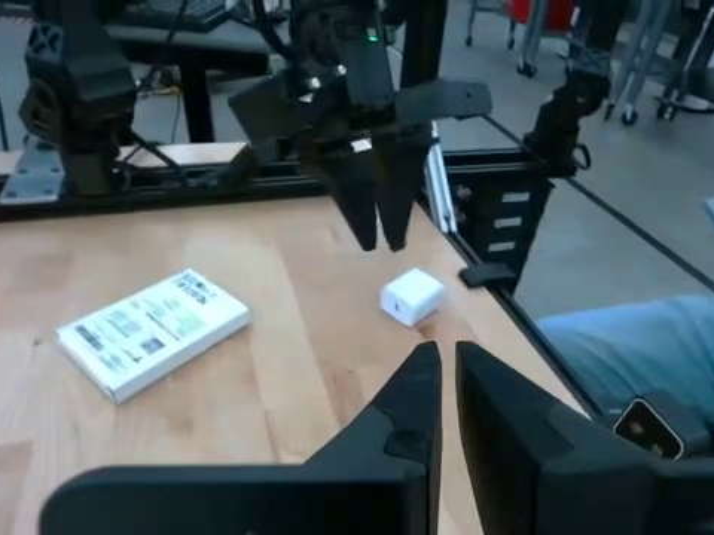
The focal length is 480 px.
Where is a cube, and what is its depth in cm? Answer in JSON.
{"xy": [414, 297], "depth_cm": 41.1}
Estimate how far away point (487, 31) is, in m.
5.061
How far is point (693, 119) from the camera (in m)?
3.995
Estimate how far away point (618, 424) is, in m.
0.332
